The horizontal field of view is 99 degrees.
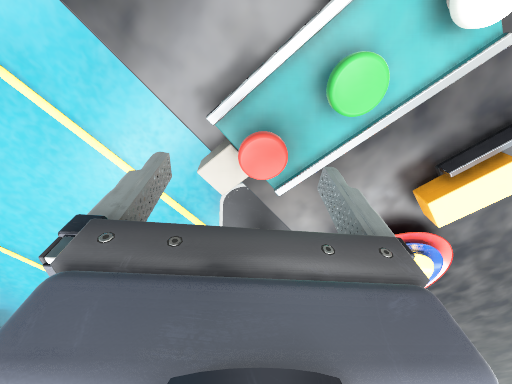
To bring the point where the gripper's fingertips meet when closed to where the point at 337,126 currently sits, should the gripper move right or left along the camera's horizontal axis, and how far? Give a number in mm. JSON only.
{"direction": "right", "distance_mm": 82}

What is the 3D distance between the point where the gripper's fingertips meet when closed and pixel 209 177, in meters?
0.082

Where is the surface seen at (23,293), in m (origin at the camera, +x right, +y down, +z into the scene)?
(-1.918, 0.837, 1.804)

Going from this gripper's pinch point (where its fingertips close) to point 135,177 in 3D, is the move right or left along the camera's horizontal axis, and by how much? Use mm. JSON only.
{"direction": "left", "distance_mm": 60}

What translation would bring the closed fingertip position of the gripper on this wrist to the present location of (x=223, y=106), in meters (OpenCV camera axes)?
(-0.021, -0.057, 0.021)

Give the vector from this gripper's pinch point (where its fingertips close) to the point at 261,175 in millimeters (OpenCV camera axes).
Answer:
(11, 0, 35)

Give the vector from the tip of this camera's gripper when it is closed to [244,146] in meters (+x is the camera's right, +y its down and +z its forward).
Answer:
(-0.003, -0.023, 0.019)

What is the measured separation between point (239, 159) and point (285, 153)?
1.57 inches

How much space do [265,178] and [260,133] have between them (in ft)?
0.135

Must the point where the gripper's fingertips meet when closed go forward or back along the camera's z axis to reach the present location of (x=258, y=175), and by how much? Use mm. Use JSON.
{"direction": "forward", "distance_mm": 34}

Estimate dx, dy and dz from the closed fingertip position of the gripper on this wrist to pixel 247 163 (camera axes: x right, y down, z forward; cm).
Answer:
(-0.1, -1.0, 2.7)

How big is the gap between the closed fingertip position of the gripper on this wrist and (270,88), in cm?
7.7

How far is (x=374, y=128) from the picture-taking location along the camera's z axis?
0.198 metres

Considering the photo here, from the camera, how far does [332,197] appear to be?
14.2 centimetres

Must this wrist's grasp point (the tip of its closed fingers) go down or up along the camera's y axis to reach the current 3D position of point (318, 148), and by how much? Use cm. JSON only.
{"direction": "up", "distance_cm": 2.7}

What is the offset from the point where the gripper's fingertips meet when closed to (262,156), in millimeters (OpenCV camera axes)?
(12, -15, 24)

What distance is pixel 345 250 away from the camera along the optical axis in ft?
0.244

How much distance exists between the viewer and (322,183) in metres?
0.160

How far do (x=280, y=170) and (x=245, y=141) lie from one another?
0.133 feet

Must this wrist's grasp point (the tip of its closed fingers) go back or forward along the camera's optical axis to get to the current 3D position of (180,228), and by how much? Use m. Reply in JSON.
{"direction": "back", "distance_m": 0.089}
